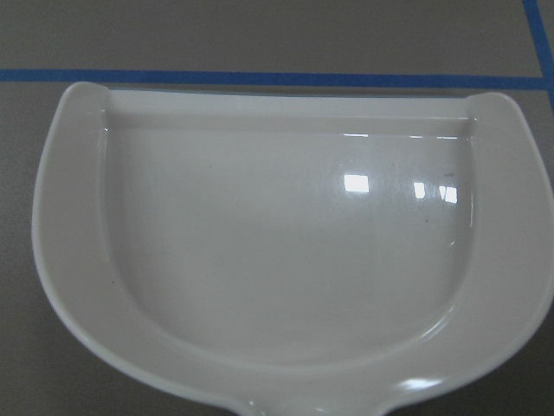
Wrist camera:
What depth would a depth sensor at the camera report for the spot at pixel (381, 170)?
roughly 23.6 centimeters

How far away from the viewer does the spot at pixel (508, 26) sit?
roughly 27.8 centimeters

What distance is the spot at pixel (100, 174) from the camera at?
roughly 23.5 centimeters

